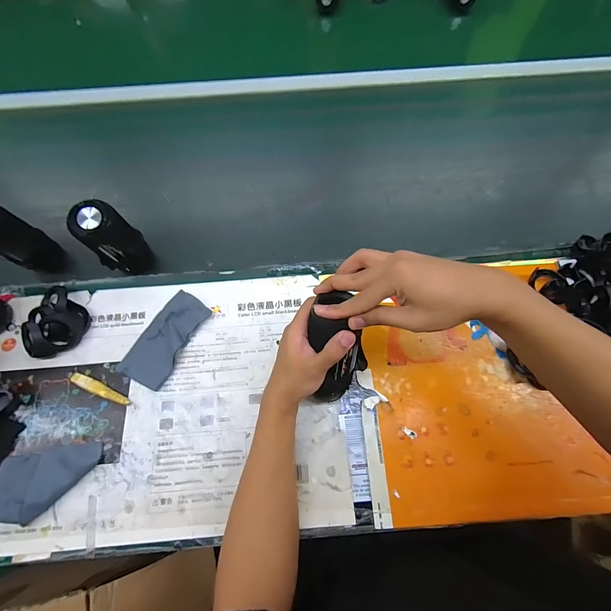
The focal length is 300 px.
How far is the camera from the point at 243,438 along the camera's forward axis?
43.5 cm

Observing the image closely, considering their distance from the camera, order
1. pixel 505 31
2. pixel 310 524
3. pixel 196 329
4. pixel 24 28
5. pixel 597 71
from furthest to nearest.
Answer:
1. pixel 505 31
2. pixel 24 28
3. pixel 597 71
4. pixel 196 329
5. pixel 310 524

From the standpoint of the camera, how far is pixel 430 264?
0.282 metres

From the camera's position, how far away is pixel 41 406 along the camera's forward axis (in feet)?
1.495

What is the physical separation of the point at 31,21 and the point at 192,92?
2.570 ft

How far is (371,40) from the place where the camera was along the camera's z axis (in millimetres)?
1021

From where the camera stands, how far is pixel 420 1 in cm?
92.5

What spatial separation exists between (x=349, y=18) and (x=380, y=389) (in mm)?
1221

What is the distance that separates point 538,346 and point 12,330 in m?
0.739

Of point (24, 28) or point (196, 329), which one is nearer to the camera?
point (196, 329)

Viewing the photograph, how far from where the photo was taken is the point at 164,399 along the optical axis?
45.5cm

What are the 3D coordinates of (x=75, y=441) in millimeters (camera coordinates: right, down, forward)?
(-333, 196, 435)

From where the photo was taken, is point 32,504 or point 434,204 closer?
point 32,504

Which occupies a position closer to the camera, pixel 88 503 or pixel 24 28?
pixel 88 503

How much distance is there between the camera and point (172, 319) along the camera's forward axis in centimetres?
49.4

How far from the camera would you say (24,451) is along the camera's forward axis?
432 millimetres

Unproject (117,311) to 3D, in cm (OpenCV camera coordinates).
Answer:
(-32.0, 1.0, 51.1)

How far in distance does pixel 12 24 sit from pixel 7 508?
1.492 m

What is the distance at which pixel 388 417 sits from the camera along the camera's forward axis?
0.436 m

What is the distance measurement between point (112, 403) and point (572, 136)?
4.033 feet

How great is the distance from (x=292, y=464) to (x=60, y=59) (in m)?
1.658

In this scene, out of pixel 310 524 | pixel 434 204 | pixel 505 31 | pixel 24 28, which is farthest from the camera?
pixel 505 31

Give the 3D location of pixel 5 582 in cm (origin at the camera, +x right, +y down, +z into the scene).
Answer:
(-53.3, 49.4, 53.5)
